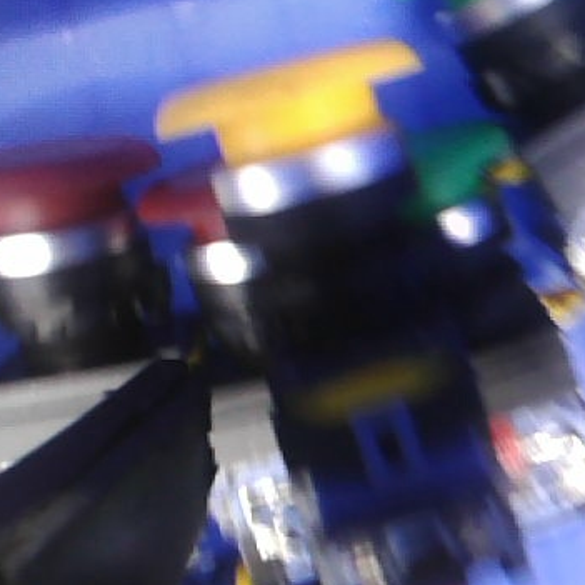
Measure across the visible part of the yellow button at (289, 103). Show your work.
Actual span ≈ 1.2 cm
Opposite edges: (280, 65), (302, 151)
Span in the image = √((302 − 280)² + (151 − 65)²) = 89 px
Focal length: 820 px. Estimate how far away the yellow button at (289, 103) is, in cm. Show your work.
Distance = focal length × actual span / span in the image = 820 × 1.2 / 89 = 11.1 cm
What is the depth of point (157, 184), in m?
0.153
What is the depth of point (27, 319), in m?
0.142
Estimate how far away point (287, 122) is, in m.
0.113
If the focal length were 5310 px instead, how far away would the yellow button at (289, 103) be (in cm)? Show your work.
Distance = focal length × actual span / span in the image = 5310 × 1.2 / 89 = 71.6 cm
